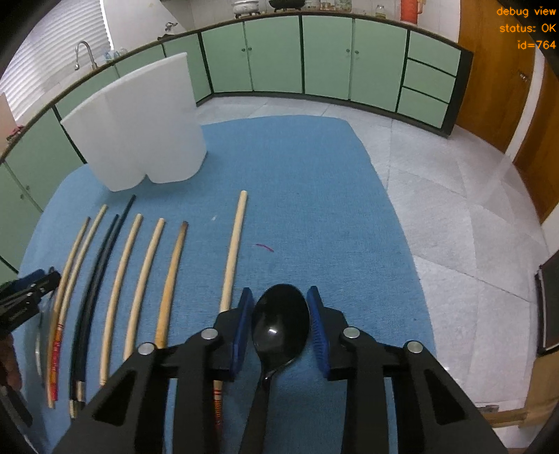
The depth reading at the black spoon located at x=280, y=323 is 4 in.
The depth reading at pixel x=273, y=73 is 54 in.
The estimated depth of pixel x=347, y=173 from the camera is 8 in.
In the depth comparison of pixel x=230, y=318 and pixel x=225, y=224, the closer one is pixel x=230, y=318.
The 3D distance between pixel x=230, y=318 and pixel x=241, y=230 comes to 3 in.
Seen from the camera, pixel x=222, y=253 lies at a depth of 6 in.
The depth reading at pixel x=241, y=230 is 6 in.
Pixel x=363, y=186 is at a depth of 7 in.
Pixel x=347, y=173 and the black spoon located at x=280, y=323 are 6 in apart.
